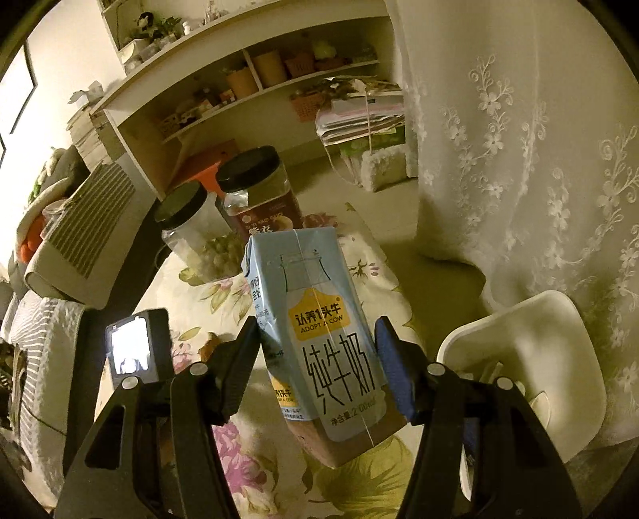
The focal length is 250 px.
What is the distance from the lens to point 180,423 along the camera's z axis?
45 mm

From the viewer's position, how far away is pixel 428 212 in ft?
1.63

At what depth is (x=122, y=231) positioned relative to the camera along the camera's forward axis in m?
0.75

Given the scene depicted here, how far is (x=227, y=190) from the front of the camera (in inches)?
11.98

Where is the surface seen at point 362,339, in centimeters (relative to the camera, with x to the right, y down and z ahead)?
(2.0, 3.6, 10.9)

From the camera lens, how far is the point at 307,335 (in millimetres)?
102

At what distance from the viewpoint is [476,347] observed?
280 mm

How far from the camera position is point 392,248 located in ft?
2.24

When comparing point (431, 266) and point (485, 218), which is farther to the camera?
point (431, 266)

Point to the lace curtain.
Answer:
[538, 159]

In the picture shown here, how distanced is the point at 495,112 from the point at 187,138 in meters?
1.21

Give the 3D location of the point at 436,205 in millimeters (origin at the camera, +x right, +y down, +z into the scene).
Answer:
(243, -115, 463)

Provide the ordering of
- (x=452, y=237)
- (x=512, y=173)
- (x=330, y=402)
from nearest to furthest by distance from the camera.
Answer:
(x=330, y=402)
(x=512, y=173)
(x=452, y=237)

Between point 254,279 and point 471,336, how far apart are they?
267 millimetres

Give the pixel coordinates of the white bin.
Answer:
(522, 359)

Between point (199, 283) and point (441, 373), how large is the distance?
44.6cm

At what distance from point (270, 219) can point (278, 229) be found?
0.02 meters

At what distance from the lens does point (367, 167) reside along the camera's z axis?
2.626ft

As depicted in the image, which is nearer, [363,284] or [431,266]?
[363,284]
